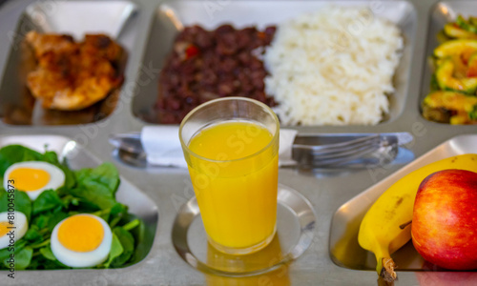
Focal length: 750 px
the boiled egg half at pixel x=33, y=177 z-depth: 52cm
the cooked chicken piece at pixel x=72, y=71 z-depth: 66cm
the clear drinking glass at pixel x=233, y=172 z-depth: 44cm
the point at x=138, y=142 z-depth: 57cm
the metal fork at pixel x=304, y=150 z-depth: 56cm
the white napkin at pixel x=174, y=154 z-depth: 56cm
